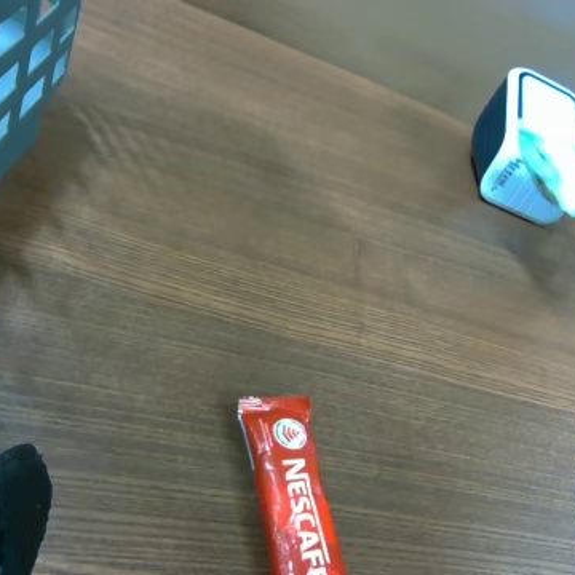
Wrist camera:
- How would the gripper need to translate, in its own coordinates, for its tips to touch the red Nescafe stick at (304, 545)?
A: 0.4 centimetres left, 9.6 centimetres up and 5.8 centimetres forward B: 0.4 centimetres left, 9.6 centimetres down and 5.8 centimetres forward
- B: 0.4 centimetres left, 9.6 centimetres down and 5.8 centimetres forward
